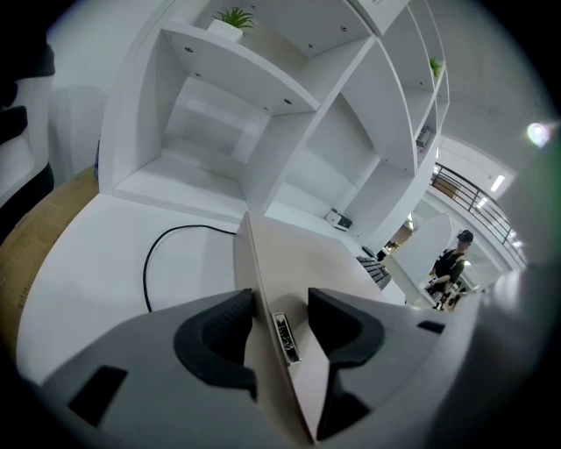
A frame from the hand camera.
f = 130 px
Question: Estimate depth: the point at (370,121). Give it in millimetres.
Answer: In this image, the depth of the point at (370,121) is roughly 408 mm.

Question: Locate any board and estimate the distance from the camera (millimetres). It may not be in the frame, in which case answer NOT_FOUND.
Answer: (301,254), 145 mm

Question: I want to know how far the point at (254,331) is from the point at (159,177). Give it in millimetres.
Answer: The 3D distance between the point at (254,331) and the point at (159,177) comes to 314 mm.

